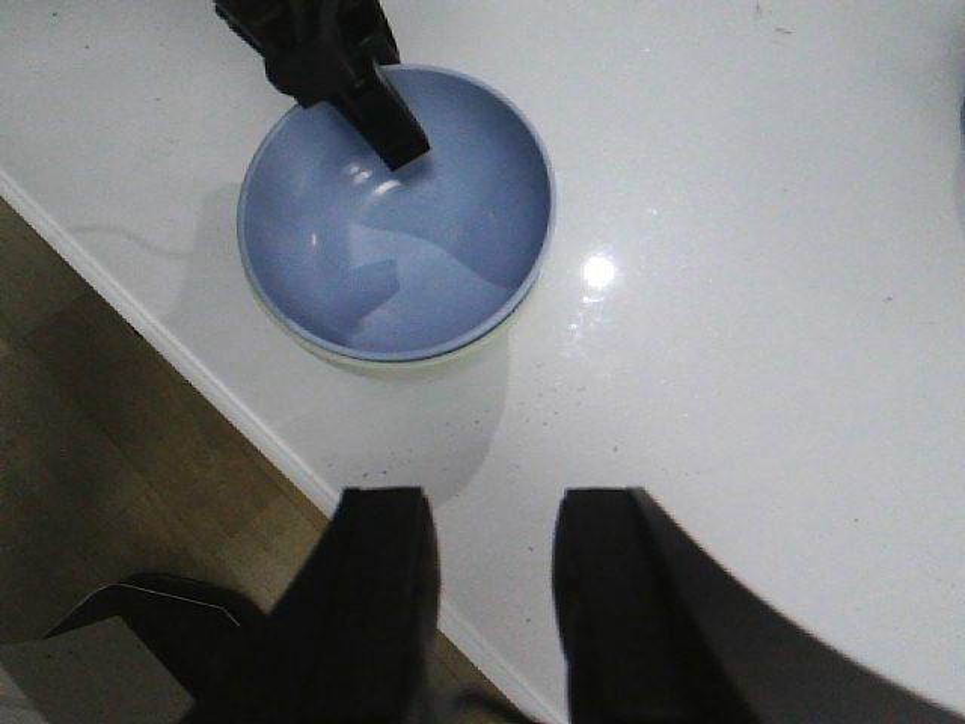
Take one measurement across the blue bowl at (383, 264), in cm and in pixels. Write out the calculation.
Physical span ≈ 13.4 cm
Edge pixels: (251, 280), (545, 158)
Span in pixels = sqrt((545 - 251)^2 + (280 - 158)^2) = 318 px
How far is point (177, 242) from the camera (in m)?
0.390
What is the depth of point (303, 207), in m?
0.349
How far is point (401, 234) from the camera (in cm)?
37.6
